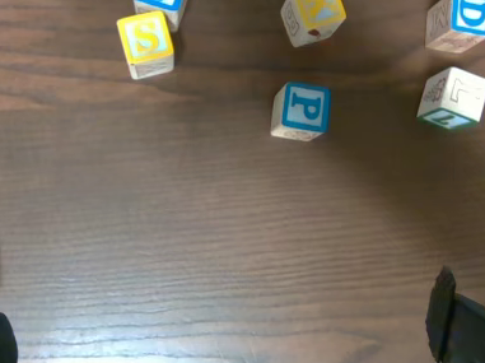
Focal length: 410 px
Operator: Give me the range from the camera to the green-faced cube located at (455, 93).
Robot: 276 mm
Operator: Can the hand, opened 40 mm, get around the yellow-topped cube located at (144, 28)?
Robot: Yes
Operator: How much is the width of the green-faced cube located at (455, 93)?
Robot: 41 mm
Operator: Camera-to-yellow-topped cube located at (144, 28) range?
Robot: 256 mm
